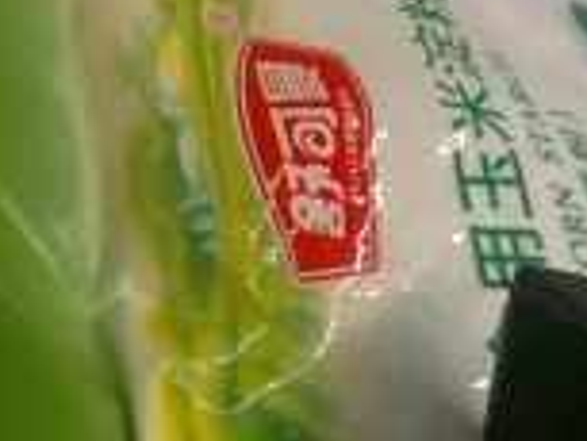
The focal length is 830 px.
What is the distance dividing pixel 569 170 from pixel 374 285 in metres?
0.042

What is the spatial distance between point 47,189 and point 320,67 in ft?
0.146

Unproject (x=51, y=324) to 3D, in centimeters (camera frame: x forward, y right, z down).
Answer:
(8.4, -2.5, 1.1)

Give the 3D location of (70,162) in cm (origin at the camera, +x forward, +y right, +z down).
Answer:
(10.2, -2.8, -0.7)

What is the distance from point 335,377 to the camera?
0.325 feet

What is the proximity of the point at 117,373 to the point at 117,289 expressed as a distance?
1.1 centimetres

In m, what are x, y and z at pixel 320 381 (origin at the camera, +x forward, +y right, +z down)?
(0.098, 0.003, 0.019)

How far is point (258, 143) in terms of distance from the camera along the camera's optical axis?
0.364 ft

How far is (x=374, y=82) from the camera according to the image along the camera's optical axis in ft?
0.407

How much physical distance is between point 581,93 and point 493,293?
0.055 m

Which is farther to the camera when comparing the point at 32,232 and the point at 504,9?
the point at 504,9

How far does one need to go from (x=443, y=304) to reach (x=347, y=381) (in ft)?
0.057

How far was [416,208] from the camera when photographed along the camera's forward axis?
11.4 centimetres

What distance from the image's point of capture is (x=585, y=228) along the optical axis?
0.126 meters

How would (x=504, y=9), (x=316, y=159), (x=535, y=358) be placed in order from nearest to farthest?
(x=535, y=358) < (x=316, y=159) < (x=504, y=9)

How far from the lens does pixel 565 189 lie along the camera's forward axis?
0.129 metres

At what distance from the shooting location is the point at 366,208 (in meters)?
0.111

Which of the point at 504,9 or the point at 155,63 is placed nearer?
the point at 155,63

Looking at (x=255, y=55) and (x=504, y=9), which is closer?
(x=255, y=55)

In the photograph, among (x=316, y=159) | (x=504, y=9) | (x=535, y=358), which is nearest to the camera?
(x=535, y=358)

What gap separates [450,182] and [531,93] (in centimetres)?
3.1

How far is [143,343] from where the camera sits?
0.091 m

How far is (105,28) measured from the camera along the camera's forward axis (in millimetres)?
115
